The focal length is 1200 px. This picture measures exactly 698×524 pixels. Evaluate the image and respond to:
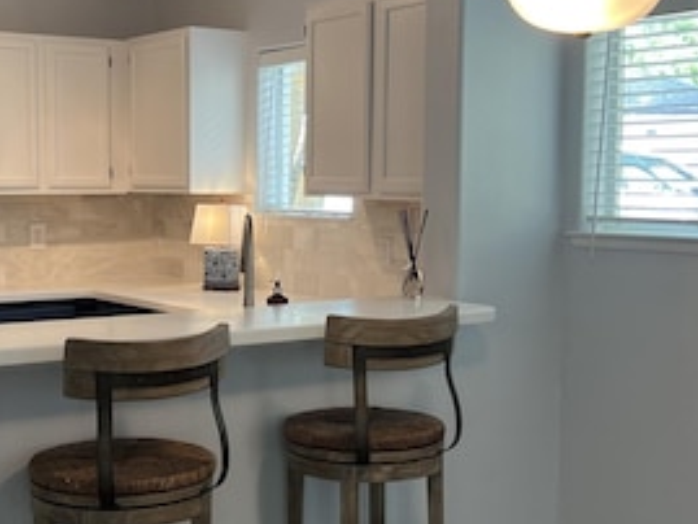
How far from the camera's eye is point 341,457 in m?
3.09

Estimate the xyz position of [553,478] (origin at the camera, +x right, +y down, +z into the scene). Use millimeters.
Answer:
(674, 717, 4010)

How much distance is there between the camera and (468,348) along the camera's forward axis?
12.4 feet

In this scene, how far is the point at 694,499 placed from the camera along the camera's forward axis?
3616mm

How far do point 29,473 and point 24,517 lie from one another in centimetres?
20

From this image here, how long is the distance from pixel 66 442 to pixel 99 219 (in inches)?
126

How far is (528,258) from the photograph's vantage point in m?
3.87

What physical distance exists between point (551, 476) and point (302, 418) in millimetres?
1116

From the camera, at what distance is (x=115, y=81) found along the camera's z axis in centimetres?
566

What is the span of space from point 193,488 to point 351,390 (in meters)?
0.88

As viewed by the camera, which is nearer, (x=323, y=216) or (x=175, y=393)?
(x=175, y=393)

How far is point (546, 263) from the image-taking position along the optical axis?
393 cm

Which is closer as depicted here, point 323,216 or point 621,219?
point 621,219

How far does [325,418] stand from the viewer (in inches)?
129

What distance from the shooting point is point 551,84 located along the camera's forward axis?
154 inches

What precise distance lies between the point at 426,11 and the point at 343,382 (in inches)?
48.0

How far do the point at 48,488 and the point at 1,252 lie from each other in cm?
329

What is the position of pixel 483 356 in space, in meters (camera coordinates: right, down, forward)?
(0.42, 0.30, 3.80)

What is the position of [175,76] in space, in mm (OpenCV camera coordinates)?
(-779, -829, 5311)

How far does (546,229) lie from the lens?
392cm

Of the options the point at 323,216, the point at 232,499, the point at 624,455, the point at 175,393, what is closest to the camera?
the point at 175,393

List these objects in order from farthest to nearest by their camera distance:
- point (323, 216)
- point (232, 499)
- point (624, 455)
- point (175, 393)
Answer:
point (323, 216) → point (624, 455) → point (232, 499) → point (175, 393)
